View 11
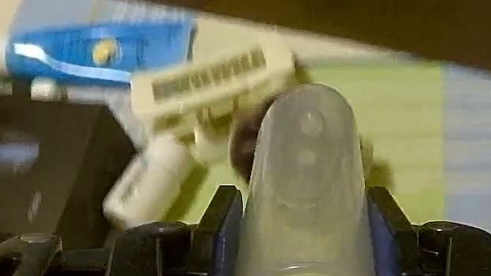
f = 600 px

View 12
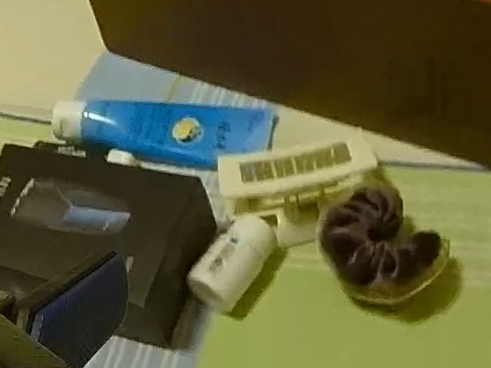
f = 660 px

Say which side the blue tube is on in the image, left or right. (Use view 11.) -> left
